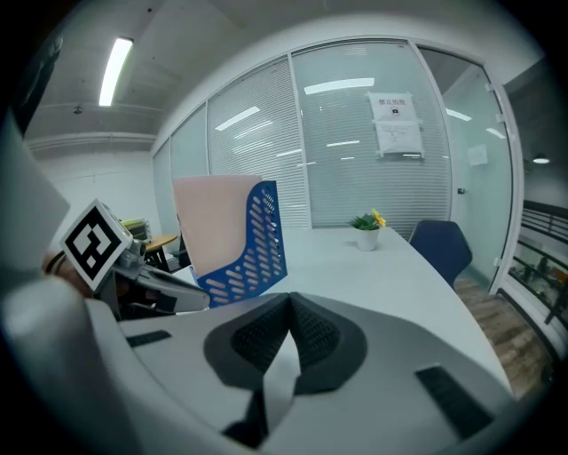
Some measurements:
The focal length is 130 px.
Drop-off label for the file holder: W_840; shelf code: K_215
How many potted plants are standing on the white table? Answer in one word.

One

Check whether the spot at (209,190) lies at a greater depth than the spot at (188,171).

no

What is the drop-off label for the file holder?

W_840

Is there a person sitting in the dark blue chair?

No, it's empty.

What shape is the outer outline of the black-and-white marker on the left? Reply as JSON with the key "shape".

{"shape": "square"}

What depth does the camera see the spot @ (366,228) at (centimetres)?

51.3 cm

